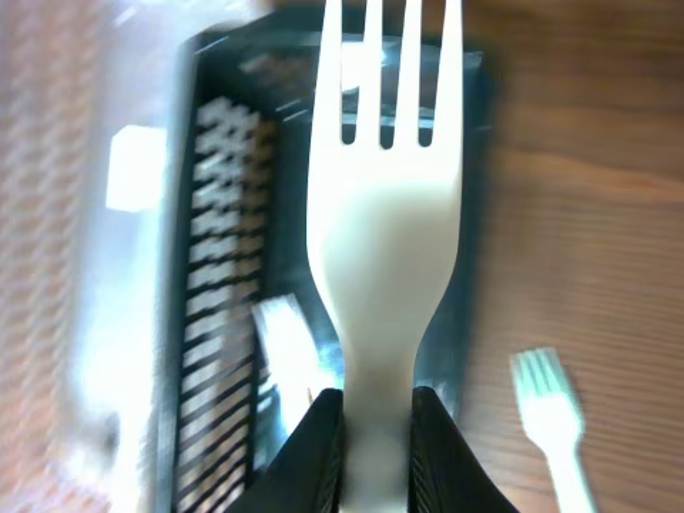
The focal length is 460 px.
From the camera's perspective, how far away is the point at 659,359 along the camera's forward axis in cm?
23.3

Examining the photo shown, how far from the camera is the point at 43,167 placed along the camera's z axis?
0.261 metres

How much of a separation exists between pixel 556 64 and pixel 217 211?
190 mm

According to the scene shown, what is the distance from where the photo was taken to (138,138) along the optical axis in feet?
0.963

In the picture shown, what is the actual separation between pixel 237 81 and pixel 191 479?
19.2 centimetres

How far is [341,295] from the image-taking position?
0.287 ft

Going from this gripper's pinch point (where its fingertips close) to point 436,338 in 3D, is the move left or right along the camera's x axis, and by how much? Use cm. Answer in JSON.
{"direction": "right", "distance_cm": 4.8}

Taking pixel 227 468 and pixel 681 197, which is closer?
pixel 681 197

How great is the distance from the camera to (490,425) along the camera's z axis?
0.258 m

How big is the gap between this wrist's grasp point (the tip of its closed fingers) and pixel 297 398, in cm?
19.3

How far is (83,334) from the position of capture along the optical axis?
0.310 meters

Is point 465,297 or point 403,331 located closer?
point 403,331

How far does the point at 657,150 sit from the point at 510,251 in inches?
3.55

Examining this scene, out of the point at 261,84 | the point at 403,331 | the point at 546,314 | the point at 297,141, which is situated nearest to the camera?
the point at 403,331

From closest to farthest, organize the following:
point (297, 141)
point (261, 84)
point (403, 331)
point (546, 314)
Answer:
point (403, 331) < point (261, 84) < point (546, 314) < point (297, 141)

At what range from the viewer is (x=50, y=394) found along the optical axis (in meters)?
0.301

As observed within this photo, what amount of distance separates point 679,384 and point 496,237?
12.3 centimetres

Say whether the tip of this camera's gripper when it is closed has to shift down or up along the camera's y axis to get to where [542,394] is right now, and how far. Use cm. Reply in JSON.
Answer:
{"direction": "down", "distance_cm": 4.2}

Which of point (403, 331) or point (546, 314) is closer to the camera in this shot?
point (403, 331)

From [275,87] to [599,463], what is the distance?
0.864 ft

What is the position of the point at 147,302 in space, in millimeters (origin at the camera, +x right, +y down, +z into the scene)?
(-122, 29, 301)

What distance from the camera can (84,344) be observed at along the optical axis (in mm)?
311

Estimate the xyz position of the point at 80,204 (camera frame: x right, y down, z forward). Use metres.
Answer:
(-0.158, -0.032, 0.291)

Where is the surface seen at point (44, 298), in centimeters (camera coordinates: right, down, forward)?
(-17.4, 2.5, 28.2)

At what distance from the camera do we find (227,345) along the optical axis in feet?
0.808

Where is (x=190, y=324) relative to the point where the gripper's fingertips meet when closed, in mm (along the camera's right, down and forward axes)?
(-74, -4, 119)

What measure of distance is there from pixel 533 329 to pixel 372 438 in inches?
7.59
